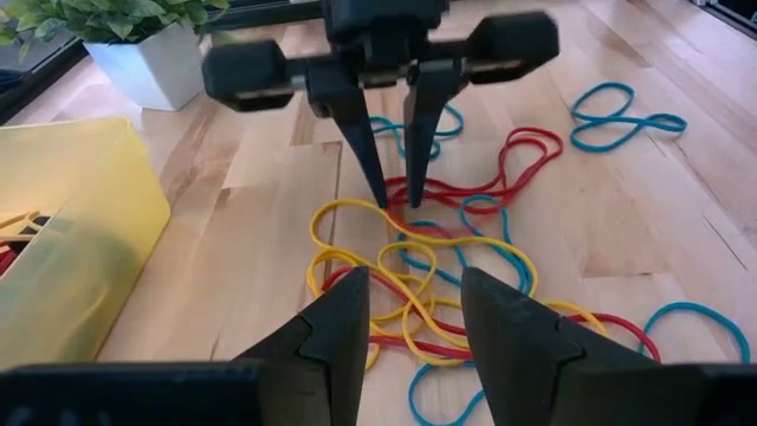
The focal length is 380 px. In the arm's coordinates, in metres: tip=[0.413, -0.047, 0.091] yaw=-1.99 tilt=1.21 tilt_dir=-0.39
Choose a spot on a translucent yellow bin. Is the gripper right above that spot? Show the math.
Translucent yellow bin: at (75, 165)
Spot straight below the gripper: (422, 401)
Gap right in the image ~ -0.217 m
Gap up in the image ~ 0.140 m
Image right, in the arm's axes = (cos(yaw), sin(yaw)) = (cos(-1.99), sin(-1.99)) = (-0.407, -0.913)
Image up, in the arm's axes = (-sin(yaw), cos(yaw)) = (0.913, -0.407)
Move = gap right * image right + gap up * image up = -0.217 * (-0.407, -0.913) + 0.140 * (0.913, -0.407) = (0.216, 0.141) m
New position = tip + move = (0.413, -0.047) + (0.216, 0.141) = (0.629, 0.094) m
Length of the move = sqrt(0.216**2 + 0.141**2) = 0.258 m
Lined up (within 0.02 m)? 0.258 >= 0.02, so no
